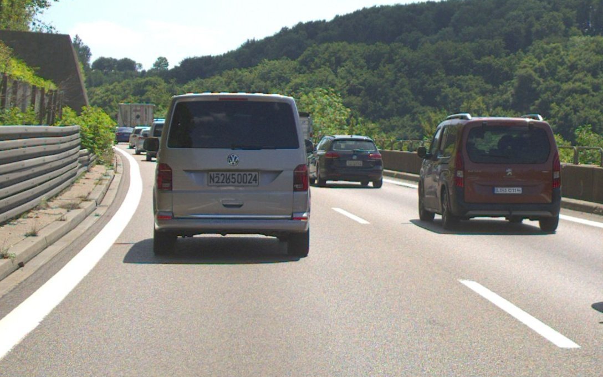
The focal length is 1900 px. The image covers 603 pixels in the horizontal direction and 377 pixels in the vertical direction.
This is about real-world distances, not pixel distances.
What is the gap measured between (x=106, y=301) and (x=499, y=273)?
219 inches

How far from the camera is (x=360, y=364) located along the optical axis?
494 inches

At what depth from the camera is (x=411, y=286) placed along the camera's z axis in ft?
61.2

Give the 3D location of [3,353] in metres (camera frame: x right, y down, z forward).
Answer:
(-2.02, 1.11, 12.92)

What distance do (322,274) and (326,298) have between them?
9.53ft

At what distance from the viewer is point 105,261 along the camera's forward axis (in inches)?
837

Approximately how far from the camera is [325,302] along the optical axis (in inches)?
664

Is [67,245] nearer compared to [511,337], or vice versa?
[511,337]

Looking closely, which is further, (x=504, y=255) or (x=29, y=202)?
(x=29, y=202)

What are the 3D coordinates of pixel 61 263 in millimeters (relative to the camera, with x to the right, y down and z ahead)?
(-2675, 830, 21165)

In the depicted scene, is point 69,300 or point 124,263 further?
point 124,263

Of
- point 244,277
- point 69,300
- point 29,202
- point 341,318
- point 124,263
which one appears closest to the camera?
point 341,318

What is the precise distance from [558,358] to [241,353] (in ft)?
7.05

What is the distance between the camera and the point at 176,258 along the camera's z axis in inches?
872

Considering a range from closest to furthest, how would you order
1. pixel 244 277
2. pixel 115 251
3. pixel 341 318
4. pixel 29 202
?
pixel 341 318
pixel 244 277
pixel 115 251
pixel 29 202

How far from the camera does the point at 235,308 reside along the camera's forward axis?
54.2 feet

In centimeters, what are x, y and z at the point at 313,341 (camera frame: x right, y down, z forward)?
(9, 109, 1369)

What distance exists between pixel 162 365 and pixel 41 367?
0.78 m

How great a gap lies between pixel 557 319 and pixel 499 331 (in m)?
1.38

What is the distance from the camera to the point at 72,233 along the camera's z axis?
25.9m

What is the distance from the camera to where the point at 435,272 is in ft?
67.8

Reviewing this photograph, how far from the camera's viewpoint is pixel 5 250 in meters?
20.3

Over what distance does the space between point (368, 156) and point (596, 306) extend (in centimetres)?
3468
